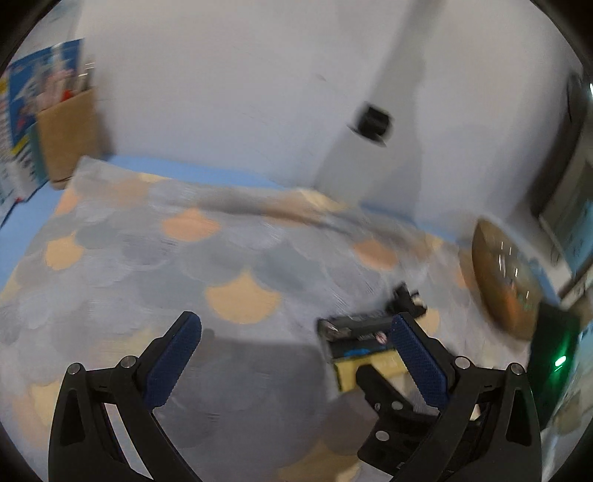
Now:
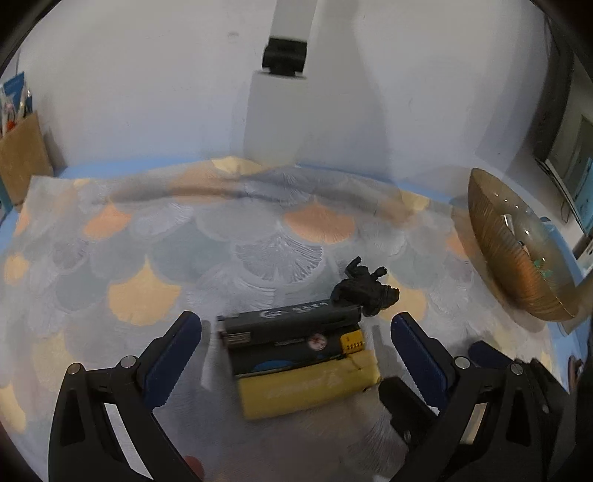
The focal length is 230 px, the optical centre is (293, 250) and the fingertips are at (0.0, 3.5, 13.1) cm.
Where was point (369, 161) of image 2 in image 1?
[404, 205]
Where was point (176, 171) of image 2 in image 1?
[270, 194]
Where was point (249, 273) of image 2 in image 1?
[338, 288]
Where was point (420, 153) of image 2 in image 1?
[441, 203]
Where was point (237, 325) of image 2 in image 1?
[338, 325]
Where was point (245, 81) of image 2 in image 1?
[320, 120]
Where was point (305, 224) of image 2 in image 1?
[368, 254]
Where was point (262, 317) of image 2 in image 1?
[352, 319]
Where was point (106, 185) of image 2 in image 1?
[191, 190]
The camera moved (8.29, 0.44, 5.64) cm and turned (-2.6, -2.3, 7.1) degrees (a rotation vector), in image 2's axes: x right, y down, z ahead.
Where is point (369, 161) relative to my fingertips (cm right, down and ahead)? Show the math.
Same point in image 1: (404, 205)
Lens distortion: too large to triangulate
Depth ≈ 26.3 cm
Right of the camera ≈ 9.7 cm
Down from the camera ≈ -11.3 cm
Offset = (right, down, depth) - fingertips = (9.7, -11.3, 26.3) - (0.0, 3.5, 13.1) = (9.7, -14.8, 13.2) cm
Between the fingers? no
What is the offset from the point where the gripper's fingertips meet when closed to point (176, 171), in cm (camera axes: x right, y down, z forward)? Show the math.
Same point in image 1: (270, 194)
Lens distortion: too large to triangulate
Depth ≈ 19.4 cm
Right of the camera ≈ -11.4 cm
Down from the camera ≈ -7.8 cm
Offset = (right, down, depth) - fingertips = (-11.4, -7.8, 19.4) - (0.0, 3.5, 13.1) = (-11.4, -11.3, 6.3) cm
Between the fingers? no
